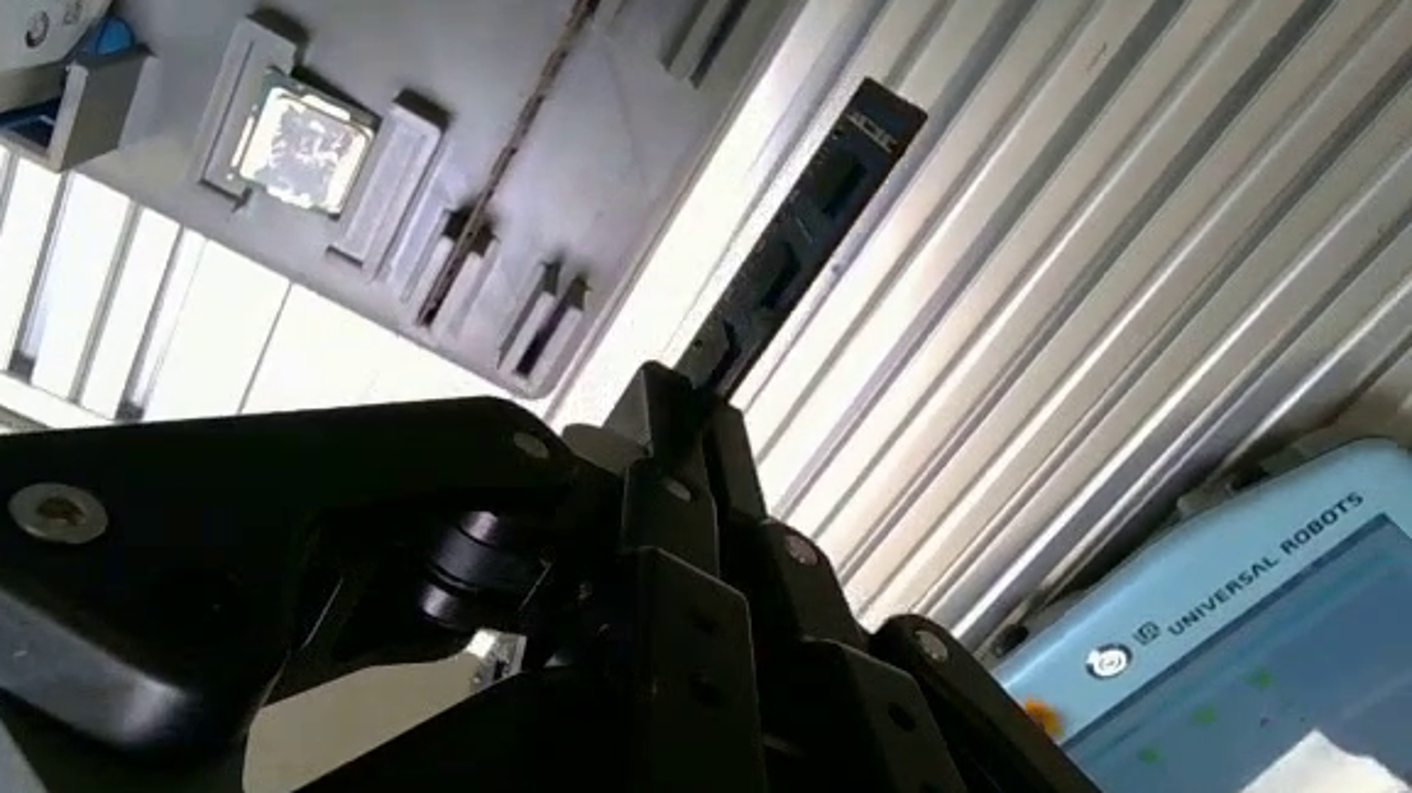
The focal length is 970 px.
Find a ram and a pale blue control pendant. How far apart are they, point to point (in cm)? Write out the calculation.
Ram: at (806, 245), depth ≈ 14.0 cm
Pale blue control pendant: at (1283, 691), depth ≈ 38.9 cm
Gap in the image plane ≈ 26.9 cm
Depth gap = 38.9 - 14.0 = 24.9 cm
Distance = √(gap in the image plane² + depth gap²) = √(26.9² + 24.9²) = 36.7 cm
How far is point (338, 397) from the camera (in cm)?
35.7
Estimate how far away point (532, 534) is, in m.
0.104
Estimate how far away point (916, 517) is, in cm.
38.6
